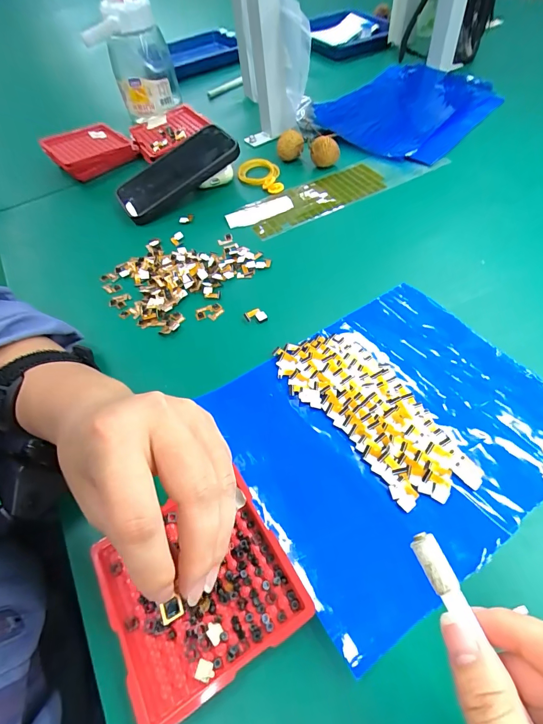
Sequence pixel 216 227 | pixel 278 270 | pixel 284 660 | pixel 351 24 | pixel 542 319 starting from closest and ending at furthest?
pixel 284 660 < pixel 542 319 < pixel 278 270 < pixel 216 227 < pixel 351 24

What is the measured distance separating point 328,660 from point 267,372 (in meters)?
0.187

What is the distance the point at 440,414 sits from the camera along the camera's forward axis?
0.262m

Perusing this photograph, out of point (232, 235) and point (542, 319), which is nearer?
point (542, 319)

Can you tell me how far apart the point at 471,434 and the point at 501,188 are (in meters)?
0.345

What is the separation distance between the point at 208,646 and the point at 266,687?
0.037 m

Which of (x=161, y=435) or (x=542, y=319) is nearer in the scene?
(x=161, y=435)

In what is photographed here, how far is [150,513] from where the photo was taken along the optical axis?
0.129m

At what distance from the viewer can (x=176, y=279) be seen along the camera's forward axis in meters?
0.363

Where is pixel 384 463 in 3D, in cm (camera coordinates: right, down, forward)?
(7.7, 6.9, 24.3)

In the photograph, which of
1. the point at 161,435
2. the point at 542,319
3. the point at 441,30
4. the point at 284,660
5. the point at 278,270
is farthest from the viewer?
the point at 441,30

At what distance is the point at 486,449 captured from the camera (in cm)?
24.3

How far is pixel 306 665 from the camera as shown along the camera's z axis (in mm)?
191

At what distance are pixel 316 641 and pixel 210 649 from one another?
0.188ft

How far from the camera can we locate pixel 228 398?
0.283 metres

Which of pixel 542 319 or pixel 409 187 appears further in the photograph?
pixel 409 187

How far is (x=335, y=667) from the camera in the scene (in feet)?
0.619

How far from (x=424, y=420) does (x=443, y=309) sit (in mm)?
120

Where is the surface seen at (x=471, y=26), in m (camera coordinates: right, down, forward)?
(0.319, -0.535, 0.572)

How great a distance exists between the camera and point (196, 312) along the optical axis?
34.2 cm

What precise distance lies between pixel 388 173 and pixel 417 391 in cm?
34.2

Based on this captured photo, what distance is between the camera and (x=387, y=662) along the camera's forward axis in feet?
0.614

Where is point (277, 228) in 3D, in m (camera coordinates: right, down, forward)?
(0.007, -0.157, 0.420)
